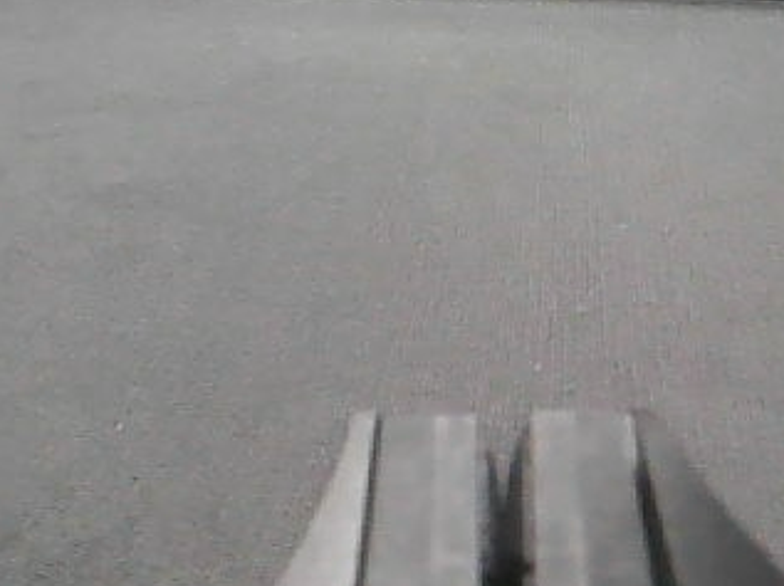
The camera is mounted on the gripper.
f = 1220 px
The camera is 22.5 centimeters above the work surface.
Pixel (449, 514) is 16.4 centimeters above the work surface.
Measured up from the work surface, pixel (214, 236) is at 0.0 centimeters.
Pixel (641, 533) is 16.4 centimeters above the work surface.
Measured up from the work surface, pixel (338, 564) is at 16.3 centimeters.
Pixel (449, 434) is 16.4 centimeters above the work surface.
